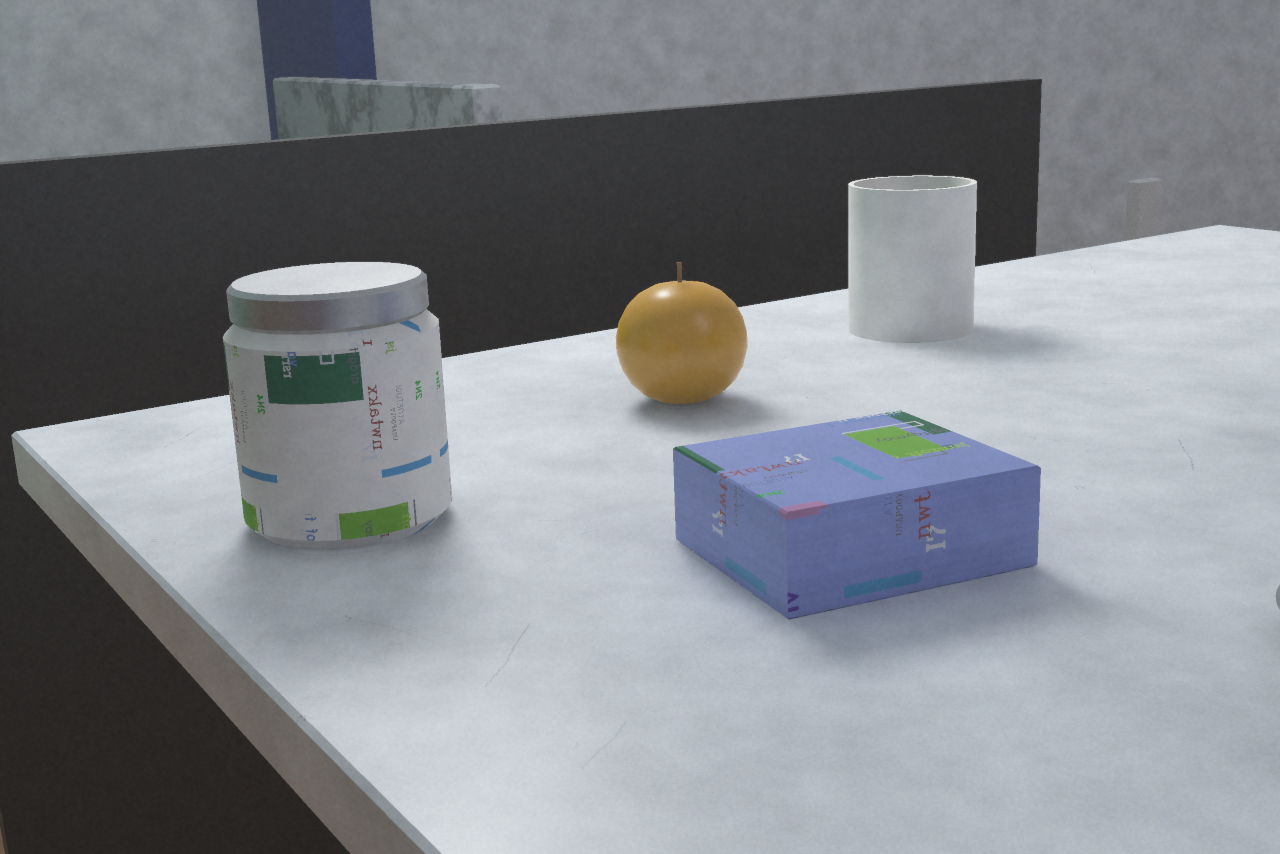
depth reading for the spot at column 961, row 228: 86.4 cm
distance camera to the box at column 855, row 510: 48.6 cm
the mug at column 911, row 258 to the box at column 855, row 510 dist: 40.5 cm
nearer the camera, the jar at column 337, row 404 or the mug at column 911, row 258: The jar
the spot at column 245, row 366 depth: 55.3 cm
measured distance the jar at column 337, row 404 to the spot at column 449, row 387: 26.5 cm
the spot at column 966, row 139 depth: 137.5 cm
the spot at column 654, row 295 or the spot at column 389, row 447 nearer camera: The spot at column 389, row 447
